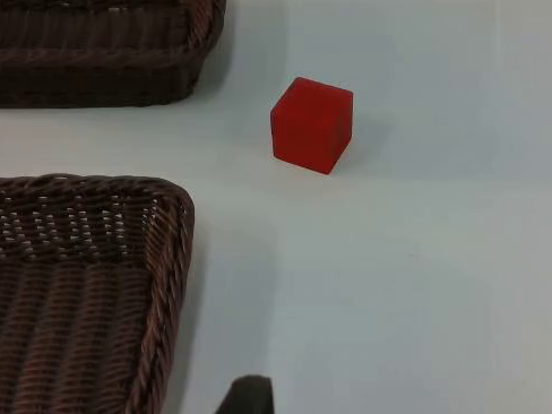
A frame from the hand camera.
For the log: distance between the surface at [345, 14] and the surface at [449, 384]? In centimetres, please. Answer: around 41.2 cm
Could you check if the surface at [449, 384] is closer to the camera than 30 cm? Answer: no
What depth would a depth sensor at the camera report for the surface at [318, 91]? In centimetres, please. Answer: around 53.7 cm
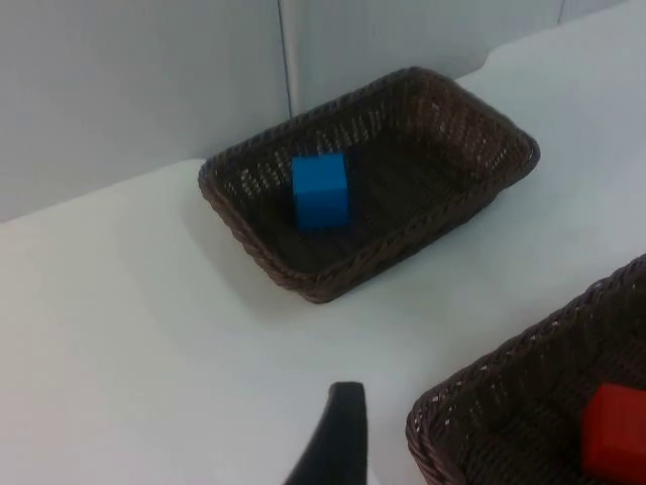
For the log: distance between the surface at [405, 104] and the surface at [305, 160]? In centimetres, please. Answer: around 15.9 cm
Could you check if the surface at [424, 319] is closer to the camera than 40 cm? Answer: no
What depth would a depth sensor at the camera report for the surface at [573, 70]? In centimetres, please. Answer: around 78.6 cm
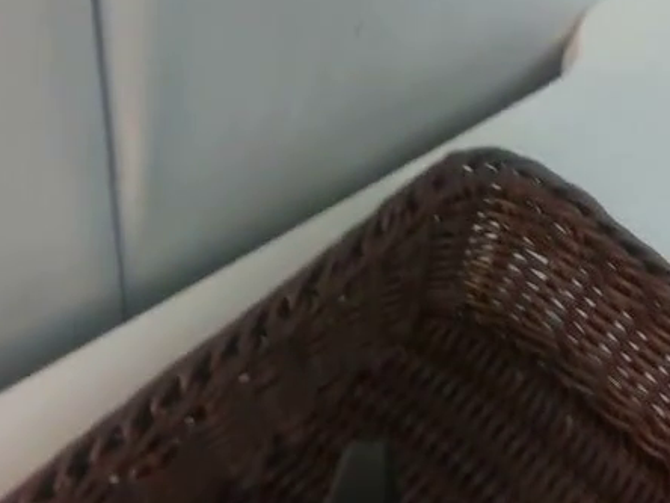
For the log: distance between the surface at [610, 313] and the surface at [234, 390]? In centimetres, please. Answer: around 15.0 cm
Could you check if the surface at [234, 390] is closer to the camera than 20 cm? Answer: no
What depth would a depth sensor at the camera report for the surface at [648, 385]? In centimetres, please. Answer: around 35.9 cm
